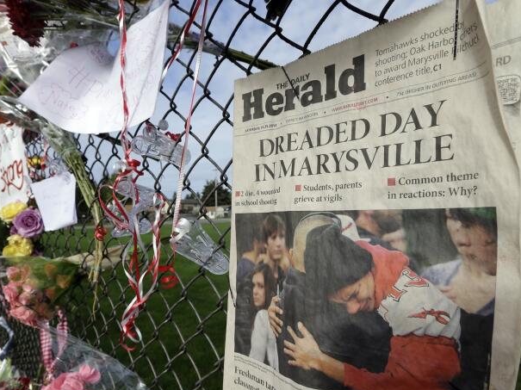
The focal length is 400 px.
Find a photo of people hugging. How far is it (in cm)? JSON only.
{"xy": [374, 306], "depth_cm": 39.3}
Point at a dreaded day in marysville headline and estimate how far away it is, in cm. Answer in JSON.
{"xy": [341, 131], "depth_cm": 40.4}
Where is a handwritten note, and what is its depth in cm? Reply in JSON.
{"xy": [9, 164], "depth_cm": 113.6}
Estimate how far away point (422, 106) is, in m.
0.361
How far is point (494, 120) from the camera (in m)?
0.333
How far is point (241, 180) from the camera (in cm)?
48.9
